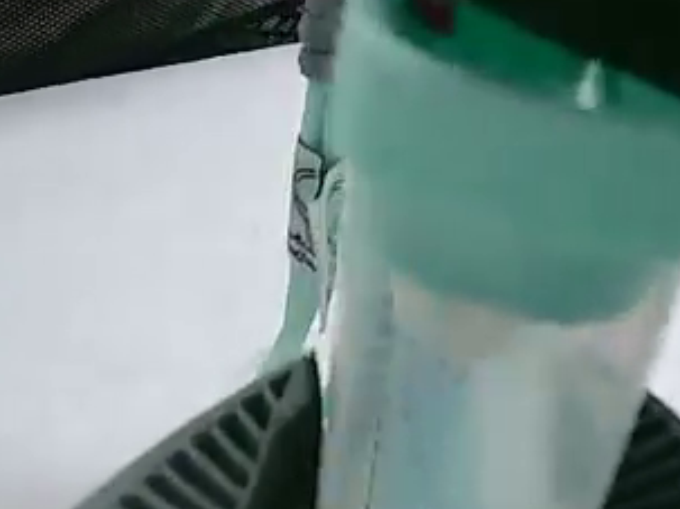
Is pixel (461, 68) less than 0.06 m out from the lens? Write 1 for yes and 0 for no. 0
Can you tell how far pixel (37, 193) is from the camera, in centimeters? 32.5 cm.
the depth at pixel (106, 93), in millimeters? 358 mm.
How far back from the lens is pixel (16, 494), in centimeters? 25.8 cm.
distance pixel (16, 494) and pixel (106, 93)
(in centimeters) 15.2 cm.
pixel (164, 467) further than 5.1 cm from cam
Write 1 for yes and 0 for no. 1
